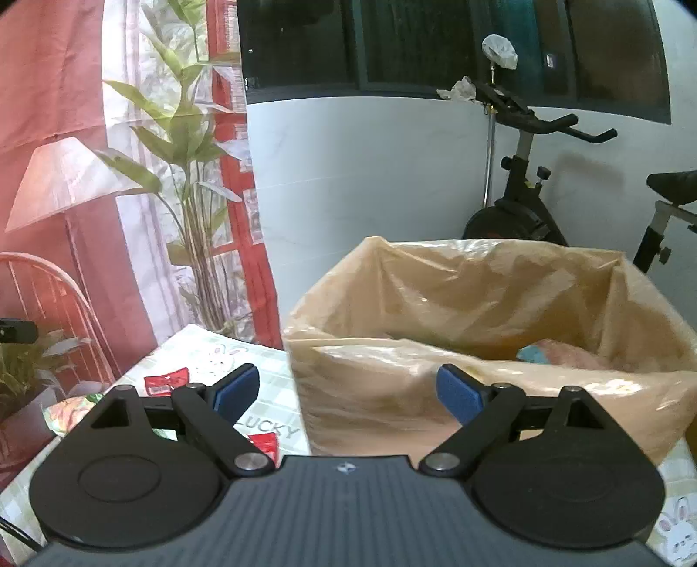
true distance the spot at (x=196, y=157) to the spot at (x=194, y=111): 104 mm
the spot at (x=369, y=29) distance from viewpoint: 1106 mm
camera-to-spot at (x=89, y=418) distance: 60 mm
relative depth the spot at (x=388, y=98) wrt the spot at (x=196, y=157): 526 mm
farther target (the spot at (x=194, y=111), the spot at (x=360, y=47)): The spot at (x=360, y=47)
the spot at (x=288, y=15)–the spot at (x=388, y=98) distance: 569 mm
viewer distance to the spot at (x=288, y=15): 982 mm
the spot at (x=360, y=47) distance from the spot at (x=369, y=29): 132 mm
